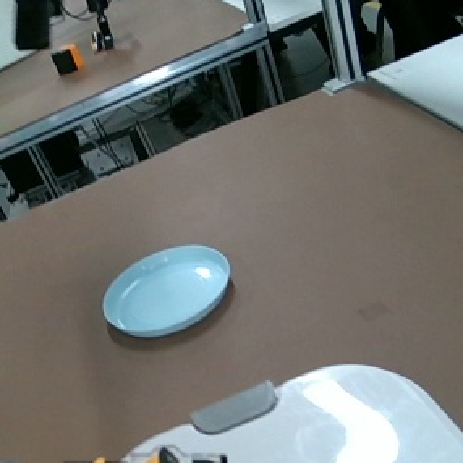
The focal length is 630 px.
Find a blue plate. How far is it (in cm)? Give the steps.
Location: (174, 288)
Edge pixels: (103, 313), (229, 271)
Apparent size = sqrt((229 - 103)^2 + (313 - 271)^2) = 133 px
True size: about 18.5 cm
Distance from the camera = focal length * true size / apparent size = 630 * 18.5 / 133 = 87.6 cm
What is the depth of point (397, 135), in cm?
102.3
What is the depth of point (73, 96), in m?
1.969
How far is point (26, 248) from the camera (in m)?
1.203
